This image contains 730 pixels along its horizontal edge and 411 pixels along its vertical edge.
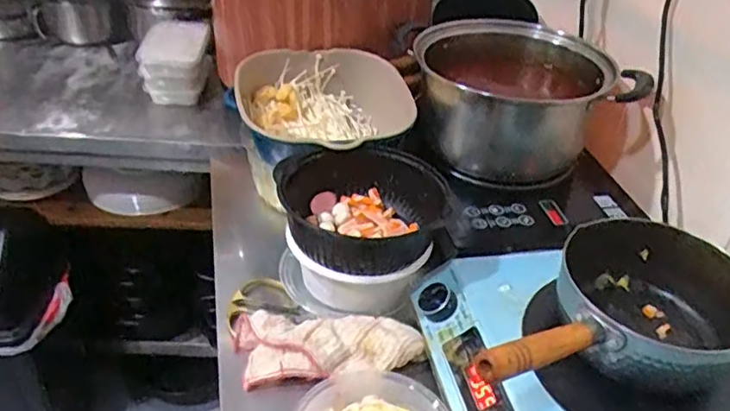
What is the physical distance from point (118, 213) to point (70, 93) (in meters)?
0.251

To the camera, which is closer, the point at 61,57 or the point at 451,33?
the point at 451,33

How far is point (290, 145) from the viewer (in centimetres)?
80.2

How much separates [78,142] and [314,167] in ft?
1.660

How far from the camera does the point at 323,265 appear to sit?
2.286ft

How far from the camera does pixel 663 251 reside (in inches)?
27.22

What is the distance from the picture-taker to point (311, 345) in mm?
667

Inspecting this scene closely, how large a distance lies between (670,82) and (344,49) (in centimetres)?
48.1

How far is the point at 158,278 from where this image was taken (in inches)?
53.81

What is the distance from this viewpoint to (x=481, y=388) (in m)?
0.604

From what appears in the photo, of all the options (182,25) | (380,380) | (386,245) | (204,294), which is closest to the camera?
(380,380)

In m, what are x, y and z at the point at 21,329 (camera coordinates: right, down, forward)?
(-0.610, 0.220, 1.106)

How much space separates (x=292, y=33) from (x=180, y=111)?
0.289 metres

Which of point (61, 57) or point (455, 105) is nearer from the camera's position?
point (455, 105)

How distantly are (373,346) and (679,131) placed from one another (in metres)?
0.575

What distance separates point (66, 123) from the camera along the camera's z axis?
1030mm

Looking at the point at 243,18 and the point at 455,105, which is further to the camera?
the point at 243,18

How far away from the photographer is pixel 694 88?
34.96 inches

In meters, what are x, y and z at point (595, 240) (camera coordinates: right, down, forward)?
(0.257, 0.039, 0.694)

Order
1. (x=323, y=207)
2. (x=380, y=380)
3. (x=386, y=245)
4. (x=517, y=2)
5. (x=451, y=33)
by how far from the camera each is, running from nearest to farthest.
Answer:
(x=380, y=380) → (x=386, y=245) → (x=323, y=207) → (x=451, y=33) → (x=517, y=2)

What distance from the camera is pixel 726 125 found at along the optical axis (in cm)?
91.6

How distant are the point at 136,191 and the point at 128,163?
0.102m

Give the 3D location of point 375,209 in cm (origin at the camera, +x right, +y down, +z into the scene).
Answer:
(1.4, 0.5, 78.4)
